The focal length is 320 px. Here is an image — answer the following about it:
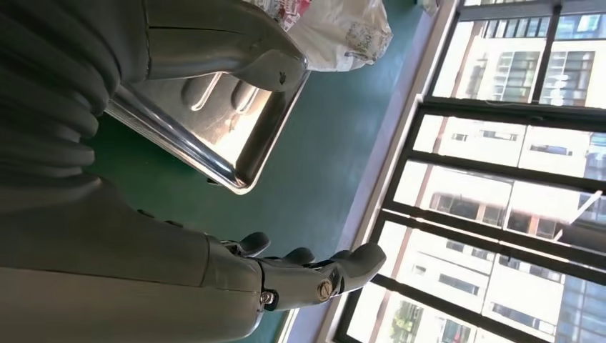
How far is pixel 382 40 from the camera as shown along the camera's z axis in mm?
313

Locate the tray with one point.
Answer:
(236, 136)
